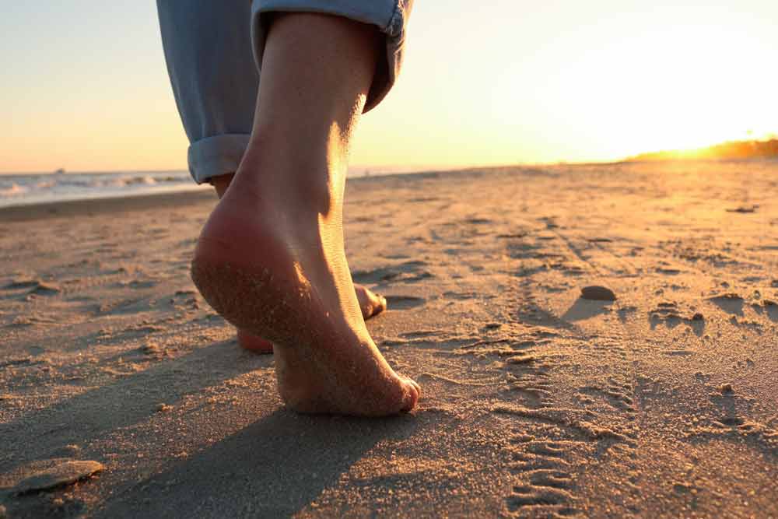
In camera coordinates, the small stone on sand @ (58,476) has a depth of 578 mm.
